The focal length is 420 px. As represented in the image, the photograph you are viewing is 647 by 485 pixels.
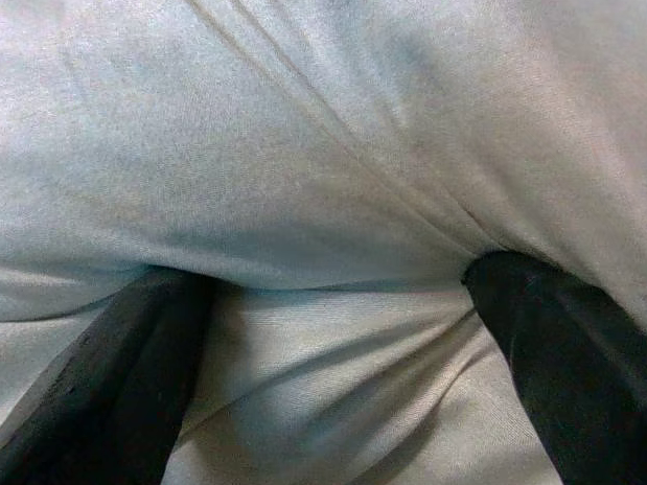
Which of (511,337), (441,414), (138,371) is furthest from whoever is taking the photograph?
(441,414)

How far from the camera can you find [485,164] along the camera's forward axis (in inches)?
3.10

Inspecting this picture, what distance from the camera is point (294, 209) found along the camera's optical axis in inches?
3.01

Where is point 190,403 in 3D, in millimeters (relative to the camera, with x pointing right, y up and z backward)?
(-27, -33, -86)

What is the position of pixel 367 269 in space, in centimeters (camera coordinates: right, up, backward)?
(0.9, -0.5, -8.8)

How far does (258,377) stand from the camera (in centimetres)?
8.8

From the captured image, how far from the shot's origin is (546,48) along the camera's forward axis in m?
0.068

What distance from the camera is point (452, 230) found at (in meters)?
0.083

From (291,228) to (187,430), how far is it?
1.91 inches

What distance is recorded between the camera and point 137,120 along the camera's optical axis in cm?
7.1

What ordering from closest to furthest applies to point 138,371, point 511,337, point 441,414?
point 138,371 → point 511,337 → point 441,414

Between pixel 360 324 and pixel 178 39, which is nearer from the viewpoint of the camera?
pixel 178 39

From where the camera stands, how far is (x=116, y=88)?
7.2cm

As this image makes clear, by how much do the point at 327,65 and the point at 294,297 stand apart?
47 millimetres

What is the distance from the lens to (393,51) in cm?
6.9

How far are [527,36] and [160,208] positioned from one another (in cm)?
6.7

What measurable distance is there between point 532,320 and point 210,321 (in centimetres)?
6.3

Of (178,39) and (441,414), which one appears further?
(441,414)

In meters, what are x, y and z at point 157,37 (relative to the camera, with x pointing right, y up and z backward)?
(-0.027, 0.034, -0.070)

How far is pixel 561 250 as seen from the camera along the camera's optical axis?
7.9 centimetres

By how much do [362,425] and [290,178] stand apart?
61mm

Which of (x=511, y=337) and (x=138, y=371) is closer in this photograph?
(x=138, y=371)

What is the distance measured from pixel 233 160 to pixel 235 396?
48mm
